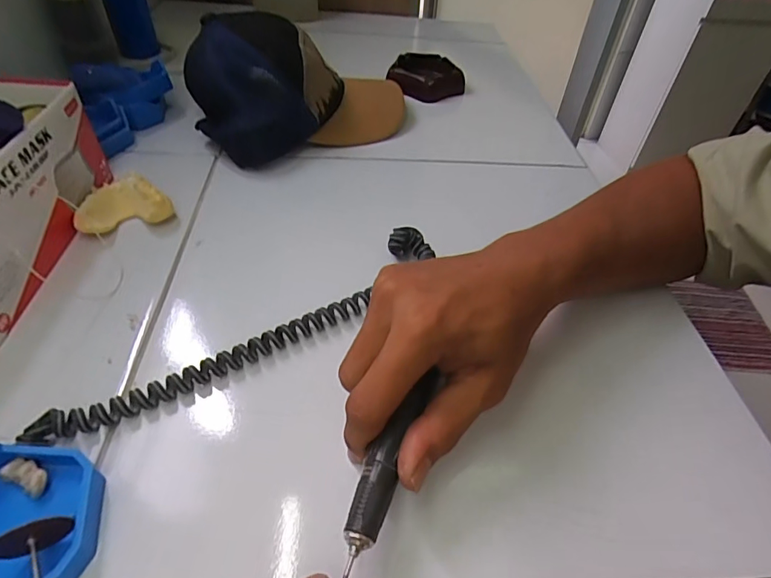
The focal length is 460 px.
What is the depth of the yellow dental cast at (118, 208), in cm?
37.8
